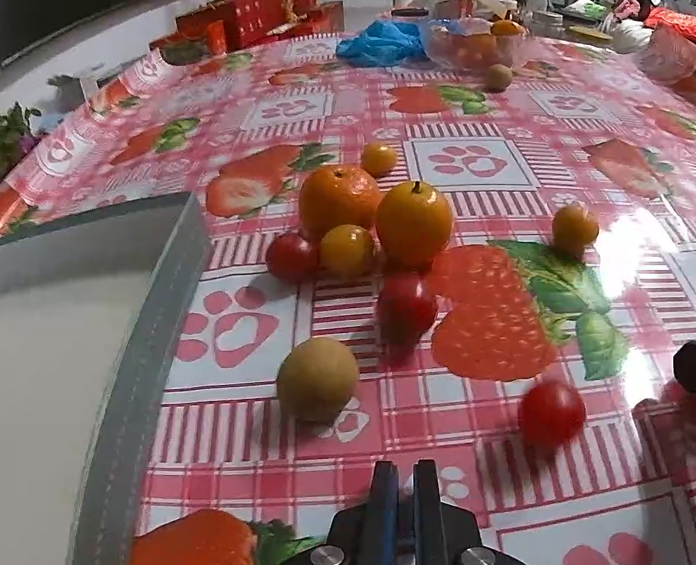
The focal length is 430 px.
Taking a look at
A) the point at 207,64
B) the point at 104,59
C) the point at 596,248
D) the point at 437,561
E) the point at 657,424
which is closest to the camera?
the point at 437,561

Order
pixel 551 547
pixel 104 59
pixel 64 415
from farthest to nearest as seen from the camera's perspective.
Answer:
pixel 104 59, pixel 64 415, pixel 551 547

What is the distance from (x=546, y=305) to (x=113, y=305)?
0.206m

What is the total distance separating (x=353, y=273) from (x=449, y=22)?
426 mm

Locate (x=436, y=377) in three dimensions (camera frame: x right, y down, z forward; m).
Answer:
(0.032, 0.034, 0.148)

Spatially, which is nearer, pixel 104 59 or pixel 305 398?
pixel 305 398

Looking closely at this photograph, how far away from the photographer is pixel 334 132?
305 millimetres

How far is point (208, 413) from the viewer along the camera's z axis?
149 millimetres

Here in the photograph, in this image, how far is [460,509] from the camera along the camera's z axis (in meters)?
0.088

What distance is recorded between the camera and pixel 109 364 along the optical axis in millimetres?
169

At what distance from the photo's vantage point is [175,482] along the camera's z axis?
0.425 ft

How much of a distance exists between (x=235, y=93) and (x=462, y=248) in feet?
1.135

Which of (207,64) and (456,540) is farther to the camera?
(207,64)

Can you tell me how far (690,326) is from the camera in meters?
0.149

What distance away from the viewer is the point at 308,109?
13.86 inches

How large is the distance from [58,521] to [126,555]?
1.51 inches

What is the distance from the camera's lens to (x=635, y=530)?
9.5 cm

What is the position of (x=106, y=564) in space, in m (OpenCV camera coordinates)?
(-0.079, 0.080, 0.095)

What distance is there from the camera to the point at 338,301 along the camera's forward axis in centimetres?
18.0

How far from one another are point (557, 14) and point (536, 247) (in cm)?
103.4

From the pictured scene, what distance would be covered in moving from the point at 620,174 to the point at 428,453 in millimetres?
238

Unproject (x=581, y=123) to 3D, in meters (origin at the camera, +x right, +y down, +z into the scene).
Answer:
(0.188, -0.144, 0.306)

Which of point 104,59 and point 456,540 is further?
point 104,59
